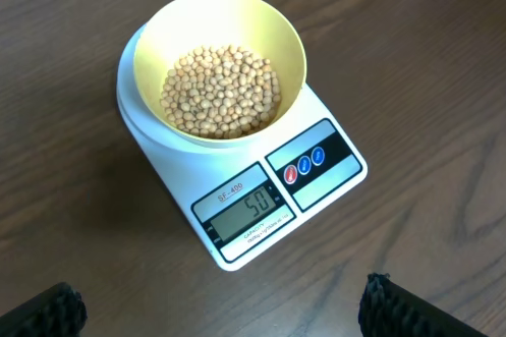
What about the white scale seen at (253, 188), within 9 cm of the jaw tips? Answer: No
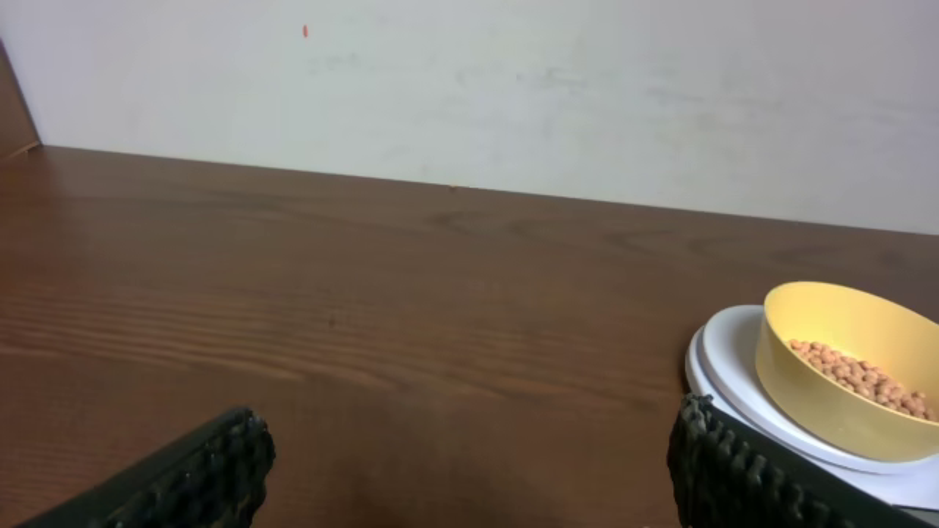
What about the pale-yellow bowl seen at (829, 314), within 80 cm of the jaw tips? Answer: Yes
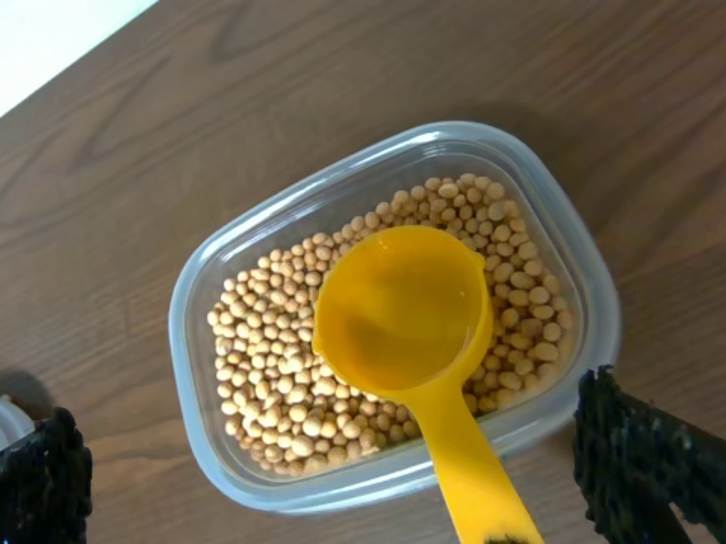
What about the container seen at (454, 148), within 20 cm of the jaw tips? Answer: Yes
